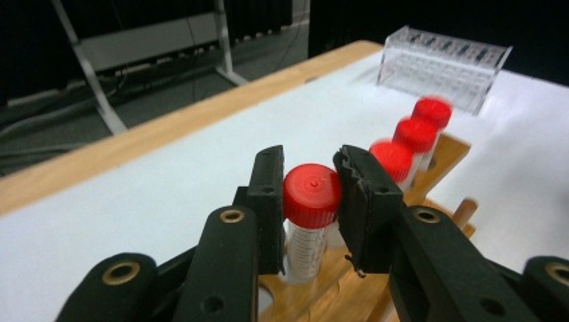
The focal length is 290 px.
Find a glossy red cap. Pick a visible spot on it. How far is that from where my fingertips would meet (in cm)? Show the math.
Where the fingertips would meet: pixel (309, 180), depth ≈ 11.4 cm
Glossy red cap: pixel (392, 153), depth ≈ 13.8 cm
Forward = object depth − fingertip depth = 13.8 − 11.4 = 2.4 cm
Right of the fingertips ≈ 4.2 cm
Down from the fingertips ≈ -1.1 cm
Total distance = √(forward² + right² + down²) = √(2.4² + 4.2² + (-1.1)²) = 5.0 cm
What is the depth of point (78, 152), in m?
0.382
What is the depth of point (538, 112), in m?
0.415
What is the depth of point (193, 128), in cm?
42.2
